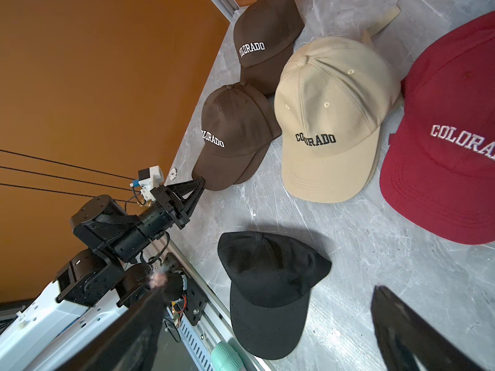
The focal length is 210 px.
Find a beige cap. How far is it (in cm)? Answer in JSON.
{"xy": [338, 90], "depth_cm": 30.7}
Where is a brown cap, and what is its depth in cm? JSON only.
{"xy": [240, 126], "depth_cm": 43.2}
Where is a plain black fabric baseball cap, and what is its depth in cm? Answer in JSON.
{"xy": [273, 266], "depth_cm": 34.1}
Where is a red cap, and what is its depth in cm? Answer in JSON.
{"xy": [482, 147], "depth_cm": 22.3}
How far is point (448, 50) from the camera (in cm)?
25.5
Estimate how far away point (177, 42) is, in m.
0.645
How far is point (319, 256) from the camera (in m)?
0.350
